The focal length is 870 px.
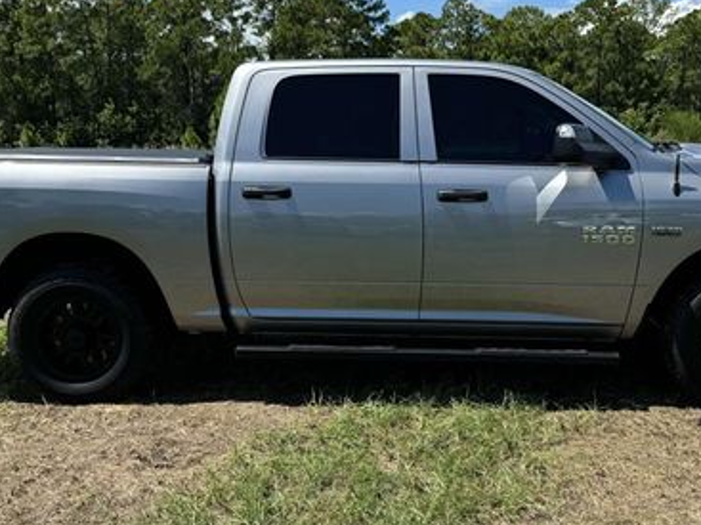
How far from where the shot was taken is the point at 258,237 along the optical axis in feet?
14.9

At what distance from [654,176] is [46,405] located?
3.50 meters

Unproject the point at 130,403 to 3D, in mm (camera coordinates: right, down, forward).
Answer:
(-1215, 783, 4893)

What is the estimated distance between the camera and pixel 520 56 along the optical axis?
5196 cm

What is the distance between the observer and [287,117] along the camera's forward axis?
466 cm

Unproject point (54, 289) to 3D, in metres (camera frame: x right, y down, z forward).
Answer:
(-1.59, 0.14, 4.75)

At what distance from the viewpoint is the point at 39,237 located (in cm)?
476

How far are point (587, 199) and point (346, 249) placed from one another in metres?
1.25

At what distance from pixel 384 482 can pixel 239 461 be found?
72 cm

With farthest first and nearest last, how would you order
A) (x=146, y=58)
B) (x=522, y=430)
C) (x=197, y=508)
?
(x=146, y=58)
(x=522, y=430)
(x=197, y=508)

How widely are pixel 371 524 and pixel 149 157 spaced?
2538 millimetres

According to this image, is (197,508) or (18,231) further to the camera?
(18,231)

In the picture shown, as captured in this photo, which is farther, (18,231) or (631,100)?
(631,100)

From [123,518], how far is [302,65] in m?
2.50

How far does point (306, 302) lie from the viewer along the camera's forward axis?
184 inches

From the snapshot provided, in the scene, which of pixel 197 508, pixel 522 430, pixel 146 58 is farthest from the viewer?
pixel 146 58

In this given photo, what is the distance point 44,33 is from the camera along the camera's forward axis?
162ft

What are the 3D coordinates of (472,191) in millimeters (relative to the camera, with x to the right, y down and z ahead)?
(623, -360, 4400)

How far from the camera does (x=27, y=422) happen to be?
4653 mm

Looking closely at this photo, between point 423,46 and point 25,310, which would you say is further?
point 423,46

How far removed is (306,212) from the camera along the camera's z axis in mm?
4498

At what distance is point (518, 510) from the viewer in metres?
3.49

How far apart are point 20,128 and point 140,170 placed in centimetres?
4733
